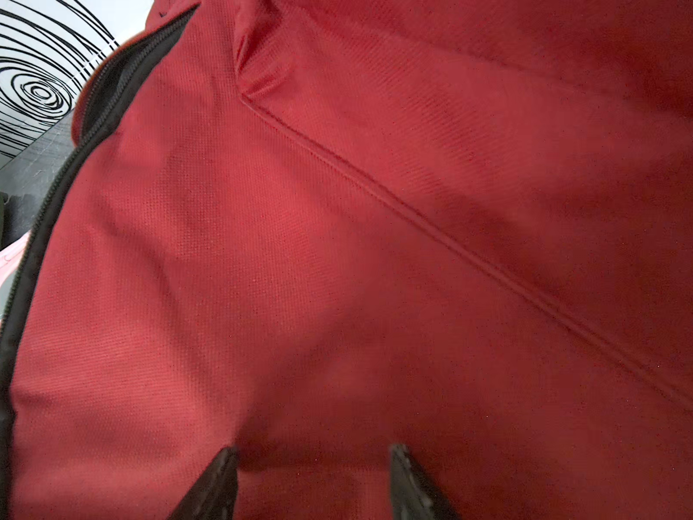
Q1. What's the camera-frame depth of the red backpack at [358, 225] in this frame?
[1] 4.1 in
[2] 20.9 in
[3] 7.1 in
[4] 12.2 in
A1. [1]

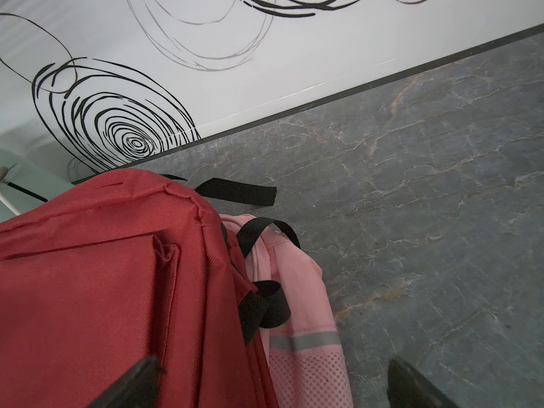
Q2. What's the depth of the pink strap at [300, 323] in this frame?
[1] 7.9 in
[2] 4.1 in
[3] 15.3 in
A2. [1]

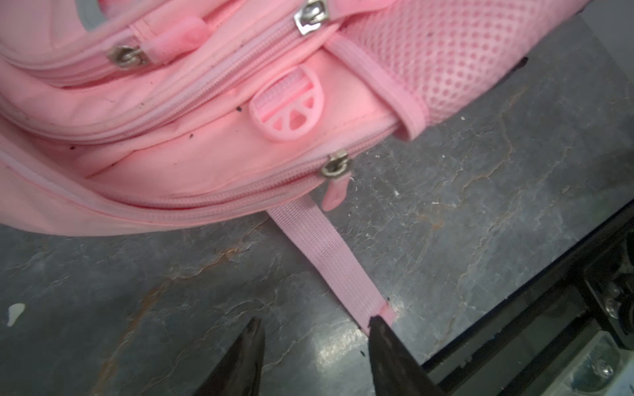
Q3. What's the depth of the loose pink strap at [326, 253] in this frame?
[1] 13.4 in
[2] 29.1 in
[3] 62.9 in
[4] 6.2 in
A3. [4]

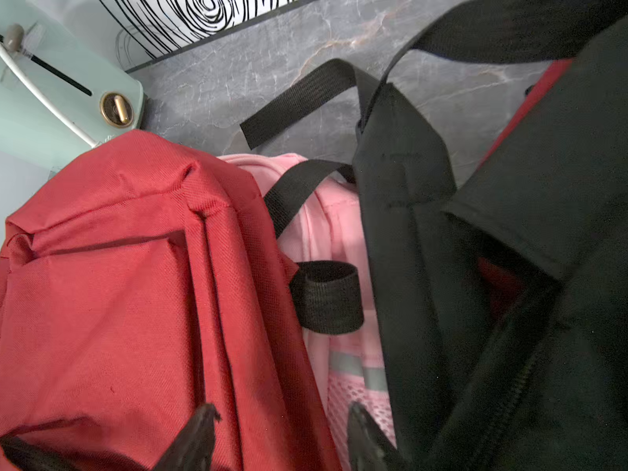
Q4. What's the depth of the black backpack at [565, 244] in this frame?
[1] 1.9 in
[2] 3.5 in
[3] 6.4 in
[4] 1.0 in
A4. [2]

